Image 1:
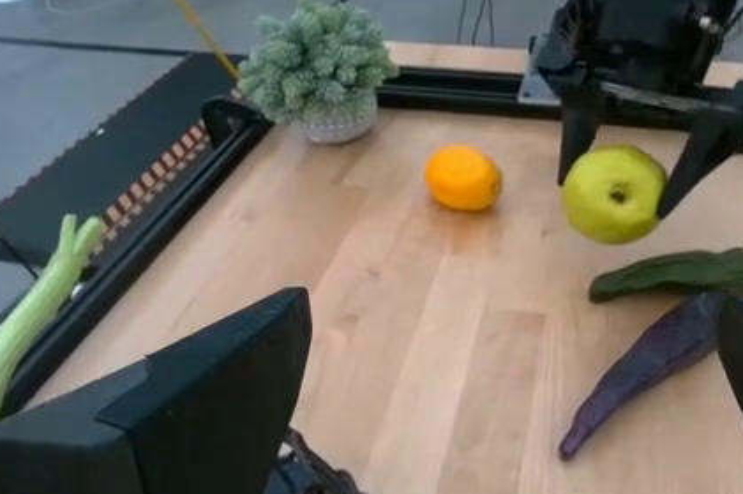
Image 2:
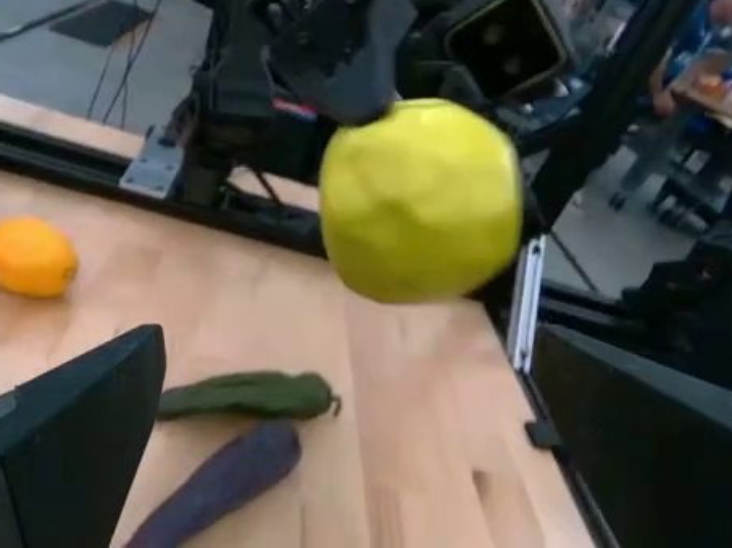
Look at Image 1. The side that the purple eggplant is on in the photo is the right.
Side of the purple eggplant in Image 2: left.
